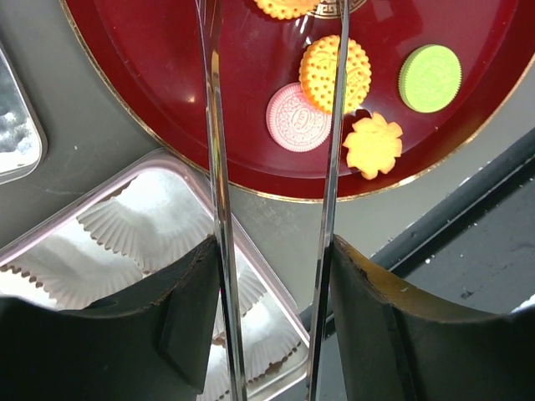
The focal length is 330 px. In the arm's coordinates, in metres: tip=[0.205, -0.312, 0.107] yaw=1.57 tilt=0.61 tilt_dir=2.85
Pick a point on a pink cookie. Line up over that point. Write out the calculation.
Pink cookie: at (298, 125)
Where the gripper would land: (249, 191)
Offset right in the image ≈ 0.032 m
Offset up in the image ≈ 0.046 m
Image right, in the arm's axes = (cos(yaw), sin(yaw)) = (cos(1.57), sin(1.57)) = (0.001, 1.000)
Image up, in the arm's axes = (-sin(yaw), cos(yaw)) = (-1.000, 0.001)
Move = offset right × image right + offset up × image up = 0.032 × (0.001, 1.000) + 0.046 × (-1.000, 0.001) = (-0.046, 0.032) m
New position = tip + move = (0.205, -0.312) + (-0.046, 0.032) = (0.159, -0.280) m
Distance to move = √((-0.046)² + 0.032²) = 0.056 m
Already lined up (within 0.02 m)? 0.056 ≥ 0.02, so no
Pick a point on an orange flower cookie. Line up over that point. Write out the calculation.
Orange flower cookie: at (374, 145)
Where the gripper would land: (249, 191)
Offset right in the image ≈ 0.085 m
Offset up in the image ≈ 0.032 m
Image right, in the arm's axes = (cos(yaw), sin(yaw)) = (cos(1.57), sin(1.57)) = (0.001, 1.000)
Image up, in the arm's axes = (-sin(yaw), cos(yaw)) = (-1.000, 0.001)
Move = offset right × image right + offset up × image up = 0.085 × (0.001, 1.000) + 0.032 × (-1.000, 0.001) = (-0.032, 0.085) m
New position = tip + move = (0.205, -0.312) + (-0.032, 0.085) = (0.173, -0.227) m
Distance to move = √((-0.032)² + 0.085²) = 0.091 m
Already lined up (within 0.02 m)? 0.091 ≥ 0.02, so no
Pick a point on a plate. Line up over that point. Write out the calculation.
Plate: at (140, 43)
Where the gripper would land: (249, 191)
Offset right in the image ≈ -0.064 m
Offset up in the image ≈ 0.096 m
Image right, in the arm's axes = (cos(yaw), sin(yaw)) = (cos(1.57), sin(1.57)) = (0.001, 1.000)
Image up, in the arm's axes = (-sin(yaw), cos(yaw)) = (-1.000, 0.001)
Move = offset right × image right + offset up × image up = -0.064 × (0.001, 1.000) + 0.096 × (-1.000, 0.001) = (-0.096, -0.064) m
New position = tip + move = (0.205, -0.312) + (-0.096, -0.064) = (0.109, -0.376) m
Distance to move = √((-0.096)² + (-0.064)²) = 0.115 m
Already lined up (within 0.02 m)? 0.115 ≥ 0.02, so no
